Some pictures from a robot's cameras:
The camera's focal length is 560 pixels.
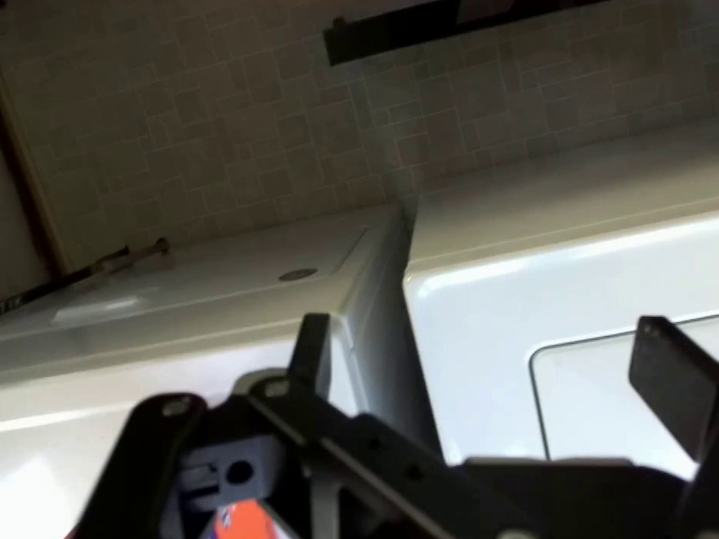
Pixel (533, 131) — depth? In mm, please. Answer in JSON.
{"answer_mm": 1063}
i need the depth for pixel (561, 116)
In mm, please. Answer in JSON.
{"answer_mm": 1052}
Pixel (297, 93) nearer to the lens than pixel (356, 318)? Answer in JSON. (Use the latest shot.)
{"answer": false}
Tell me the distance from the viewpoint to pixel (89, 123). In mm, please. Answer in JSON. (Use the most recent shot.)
{"answer_mm": 1161}
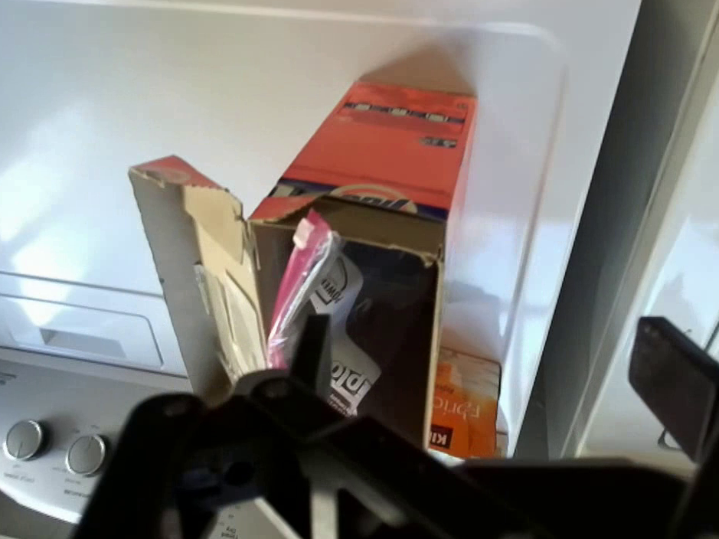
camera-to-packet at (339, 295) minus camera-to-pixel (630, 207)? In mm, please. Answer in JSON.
{"answer_mm": -176}
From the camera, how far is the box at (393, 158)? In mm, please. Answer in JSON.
{"answer_mm": 355}
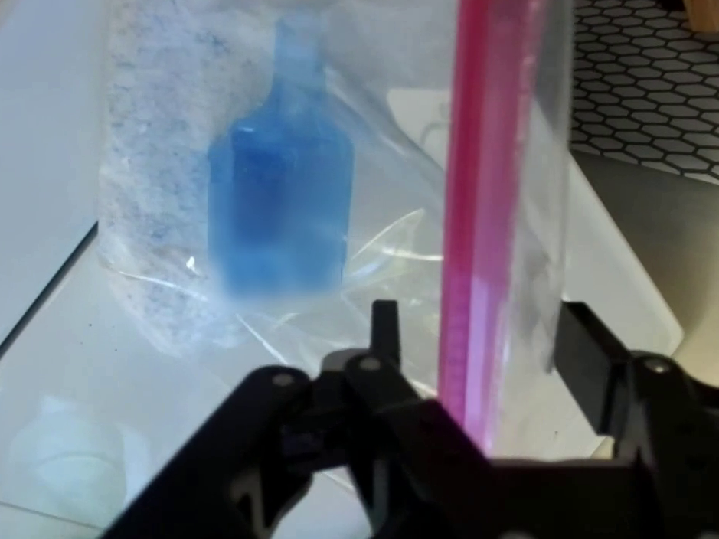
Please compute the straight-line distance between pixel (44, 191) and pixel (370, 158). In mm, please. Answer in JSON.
{"answer_mm": 173}
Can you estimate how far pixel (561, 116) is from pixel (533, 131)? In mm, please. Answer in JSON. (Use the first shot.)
{"answer_mm": 57}
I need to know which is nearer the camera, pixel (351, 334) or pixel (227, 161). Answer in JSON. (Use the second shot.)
{"answer": "pixel (351, 334)"}
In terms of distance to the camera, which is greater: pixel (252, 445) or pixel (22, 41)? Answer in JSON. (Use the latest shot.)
{"answer": "pixel (22, 41)"}
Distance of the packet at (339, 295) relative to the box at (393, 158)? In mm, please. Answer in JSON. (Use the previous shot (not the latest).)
{"answer_mm": 93}
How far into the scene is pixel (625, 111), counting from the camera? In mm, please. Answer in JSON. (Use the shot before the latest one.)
{"answer_mm": 519}
